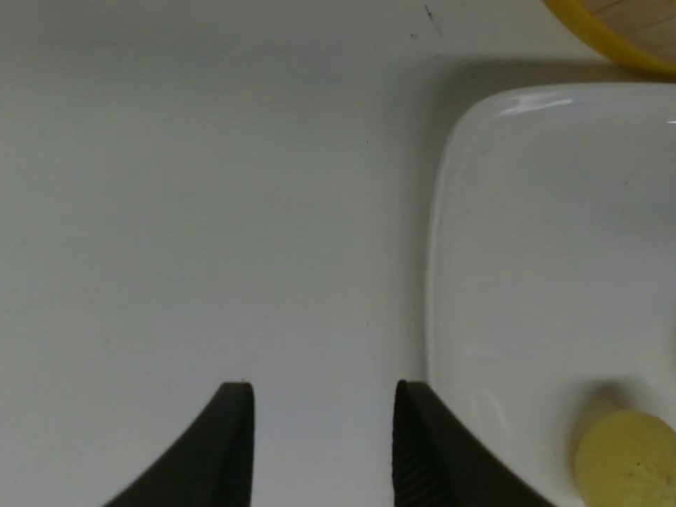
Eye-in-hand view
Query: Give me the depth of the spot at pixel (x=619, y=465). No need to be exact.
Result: I'd say 29 cm.
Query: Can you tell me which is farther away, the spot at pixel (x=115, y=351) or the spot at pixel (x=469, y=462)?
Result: The spot at pixel (x=115, y=351) is the farther one.
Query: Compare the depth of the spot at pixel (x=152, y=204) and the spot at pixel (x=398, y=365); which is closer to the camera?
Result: The spot at pixel (x=152, y=204), by the look of it.
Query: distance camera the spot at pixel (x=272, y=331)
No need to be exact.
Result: About 26 cm.
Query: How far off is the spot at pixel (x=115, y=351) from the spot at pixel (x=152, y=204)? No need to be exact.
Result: I'd say 6 cm.
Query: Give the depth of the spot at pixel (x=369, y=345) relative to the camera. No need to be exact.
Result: It's roughly 27 cm from the lens.
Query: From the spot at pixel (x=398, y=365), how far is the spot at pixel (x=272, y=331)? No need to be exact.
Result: It comes to 6 cm.
